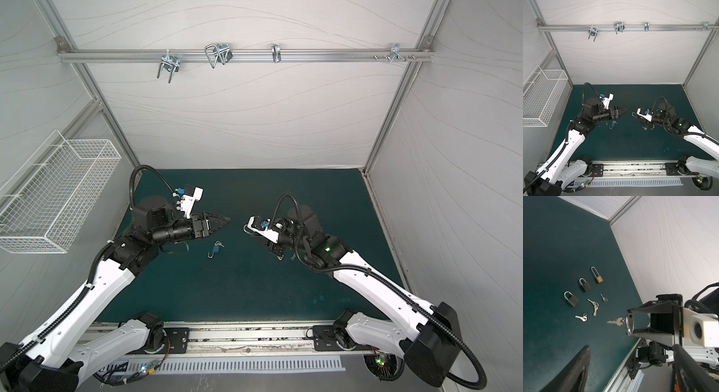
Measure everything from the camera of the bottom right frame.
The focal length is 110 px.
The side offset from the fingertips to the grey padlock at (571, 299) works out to 7.6 in left.
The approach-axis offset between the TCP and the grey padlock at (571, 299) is 10.0 in.
